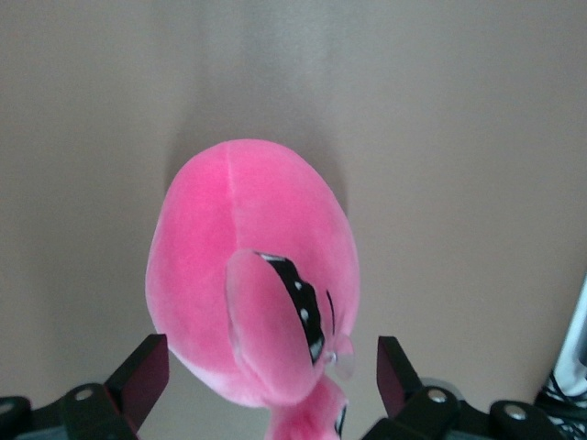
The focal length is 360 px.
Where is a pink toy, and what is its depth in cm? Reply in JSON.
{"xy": [253, 266], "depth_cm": 17.4}
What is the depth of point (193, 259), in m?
0.183
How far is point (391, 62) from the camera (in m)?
0.279
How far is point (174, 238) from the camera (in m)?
0.191
